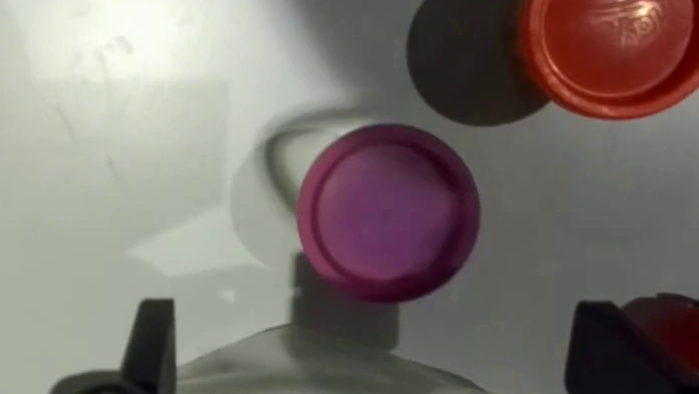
1. Give me the range from the camera to the spot at pixel <282, 118>. Use centimetres.
From where the picture was taken, the spot at pixel <282, 118> is about 25.8 centimeters away.
2. The spot at pixel <66, 18> is further than the pink-lidded cup near <388, 215> by how much? Use centimetres.
Seen from the camera, the spot at pixel <66, 18> lies further off than the pink-lidded cup near <388, 215> by about 3.7 centimeters.
3. the depth at the spot at pixel <484, 283>? Use centimetres.
In camera coordinates, the spot at pixel <484, 283> has a depth of 27.1 centimeters.
4. quick check: the spot at pixel <642, 67> or the spot at pixel <422, 319> closer to cam?
For the spot at pixel <642, 67> versus the spot at pixel <422, 319>, closer to the camera is the spot at pixel <642, 67>.
